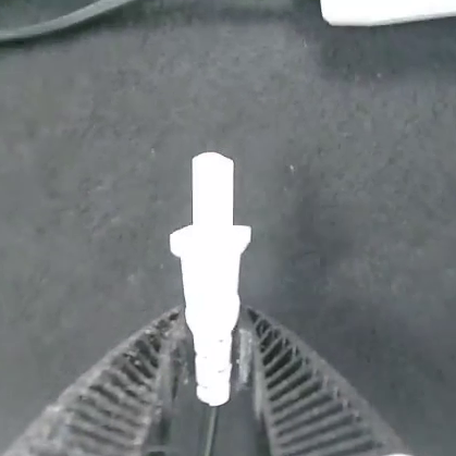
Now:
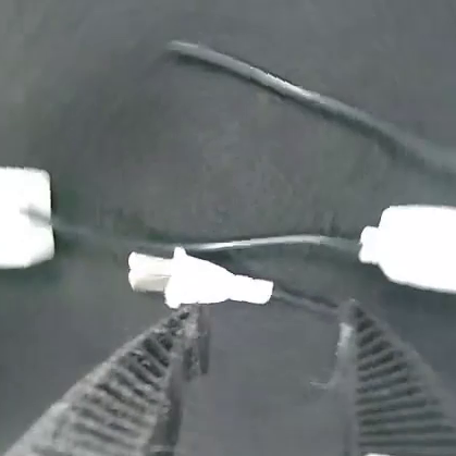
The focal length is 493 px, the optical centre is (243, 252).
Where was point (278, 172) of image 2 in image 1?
out of view
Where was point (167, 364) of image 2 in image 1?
on the gripper
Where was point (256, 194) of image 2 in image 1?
out of view
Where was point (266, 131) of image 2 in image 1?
out of view
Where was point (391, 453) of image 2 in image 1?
on the gripper
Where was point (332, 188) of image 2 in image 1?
out of view
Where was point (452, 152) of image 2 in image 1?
out of view
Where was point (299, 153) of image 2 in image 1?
out of view
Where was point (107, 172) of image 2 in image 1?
out of view
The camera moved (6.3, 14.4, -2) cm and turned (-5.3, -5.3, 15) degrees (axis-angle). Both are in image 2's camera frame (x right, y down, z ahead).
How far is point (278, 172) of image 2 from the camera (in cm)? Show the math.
Match in image 1: out of view, so can't triangulate
Depth by eye ≈ 18.5 cm
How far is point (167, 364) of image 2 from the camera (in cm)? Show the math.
Match in image 1: it moves with the camera, so can't triangulate
Depth by eye ≈ 10.6 cm
